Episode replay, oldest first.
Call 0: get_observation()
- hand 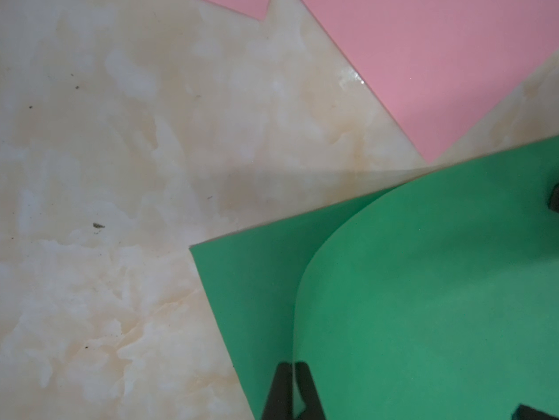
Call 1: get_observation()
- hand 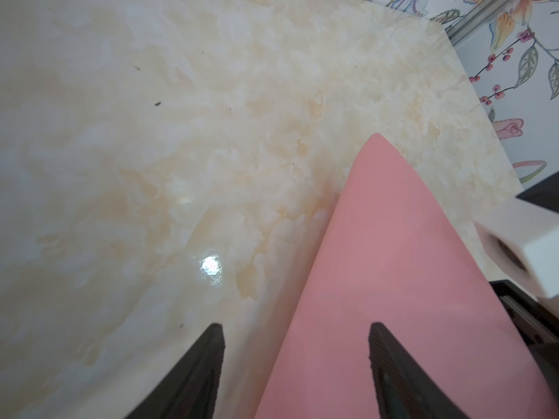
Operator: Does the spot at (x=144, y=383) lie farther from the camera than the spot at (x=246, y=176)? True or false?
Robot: False
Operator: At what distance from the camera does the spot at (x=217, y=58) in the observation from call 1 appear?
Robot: 187 millimetres
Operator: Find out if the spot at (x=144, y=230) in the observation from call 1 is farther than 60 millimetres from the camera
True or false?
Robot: True
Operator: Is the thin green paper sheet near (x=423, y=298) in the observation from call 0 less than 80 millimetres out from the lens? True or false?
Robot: False
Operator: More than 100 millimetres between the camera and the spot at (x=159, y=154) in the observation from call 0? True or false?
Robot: True
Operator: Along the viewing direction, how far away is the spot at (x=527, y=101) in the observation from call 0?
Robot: 128 millimetres
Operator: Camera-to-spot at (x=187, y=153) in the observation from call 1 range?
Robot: 157 millimetres
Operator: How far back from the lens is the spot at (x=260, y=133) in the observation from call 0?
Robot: 141 millimetres
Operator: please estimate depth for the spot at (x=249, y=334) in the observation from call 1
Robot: 145 millimetres
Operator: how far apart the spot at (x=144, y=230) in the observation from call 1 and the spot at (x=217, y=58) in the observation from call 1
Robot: 135 millimetres
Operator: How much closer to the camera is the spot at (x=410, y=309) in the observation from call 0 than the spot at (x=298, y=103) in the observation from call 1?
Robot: 65 millimetres
